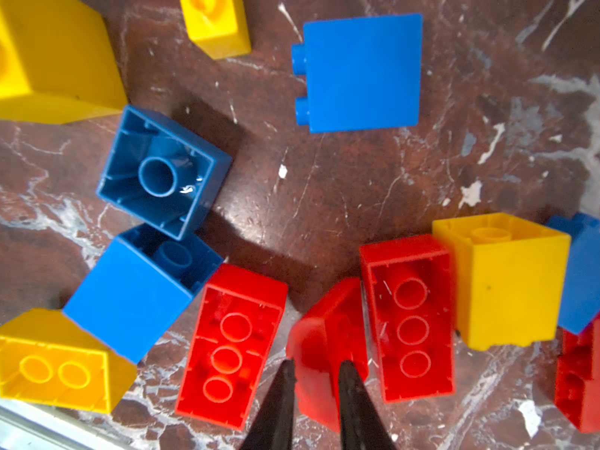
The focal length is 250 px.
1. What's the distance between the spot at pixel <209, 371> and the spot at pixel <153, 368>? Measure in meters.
Best guess: 0.05 m.
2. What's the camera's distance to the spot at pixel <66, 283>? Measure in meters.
Approximately 0.13 m.
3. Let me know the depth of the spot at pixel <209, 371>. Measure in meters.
Somewhere near 0.12 m.
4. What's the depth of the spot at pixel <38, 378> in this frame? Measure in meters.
Maybe 0.12 m.
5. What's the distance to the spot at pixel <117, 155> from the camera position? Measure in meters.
I'd estimate 0.09 m.
